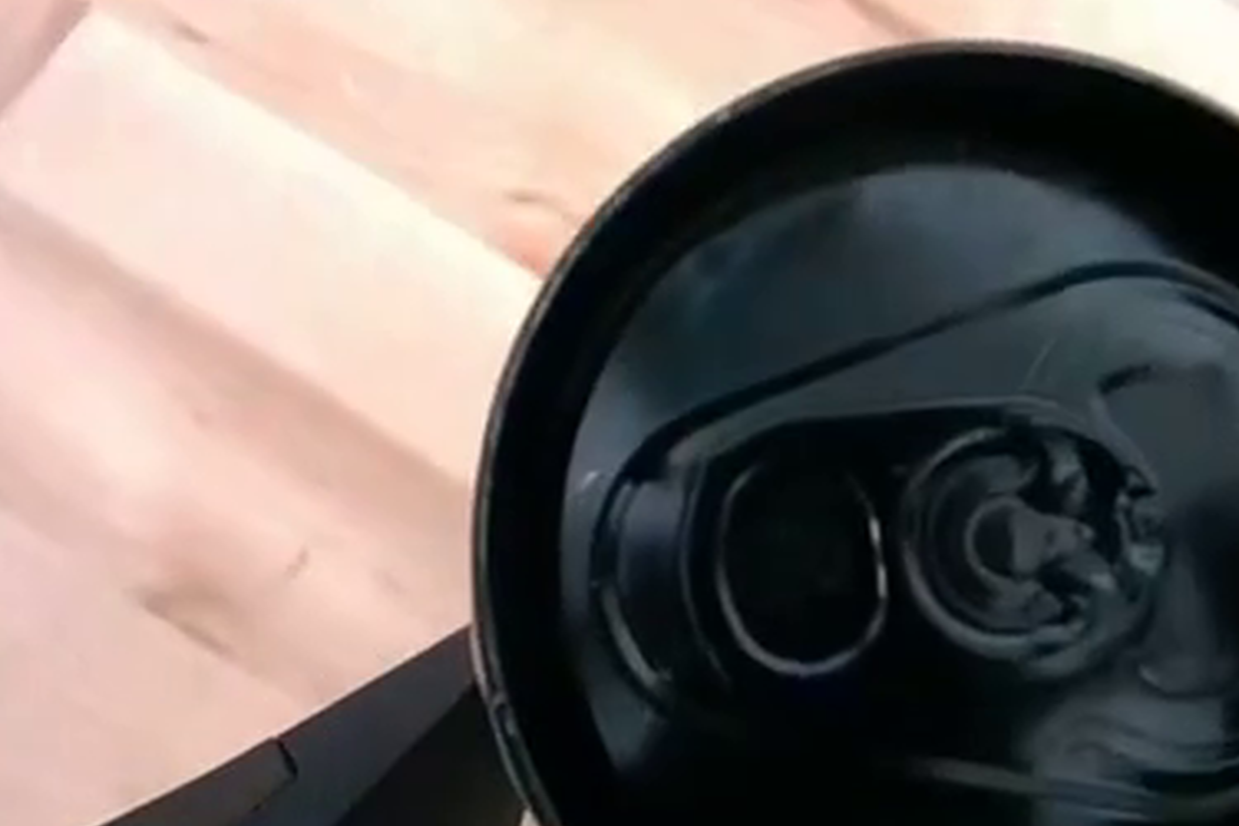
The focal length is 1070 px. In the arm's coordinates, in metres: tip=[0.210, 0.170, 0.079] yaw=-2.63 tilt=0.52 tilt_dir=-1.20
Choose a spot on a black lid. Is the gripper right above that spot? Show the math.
Black lid: pixel (996, 533)
Going straight down, the gripper lands at: (848, 642)
Offset right in the picture: about 0.007 m
Offset up in the picture: about 0.009 m
Picture right, in the arm's axes = (cos(yaw), sin(yaw)) = (cos(-2.63), sin(-2.63)) = (-0.872, -0.490)
Picture up, in the arm's axes = (-sin(yaw), cos(yaw)) = (0.490, -0.872)
Move = offset right * picture right + offset up * picture up = 0.007 * (-0.872, -0.490) + 0.009 * (0.490, -0.872) = (-0.002, -0.011) m
New position = tip + move = (0.210, 0.170) + (-0.002, -0.011) = (0.208, 0.159) m
Length of the move = sqrt((-0.002)^2 + (-0.011)^2) = 0.011 m
Lined up (within 0.02 m)? 0.011 < 0.02, so yes
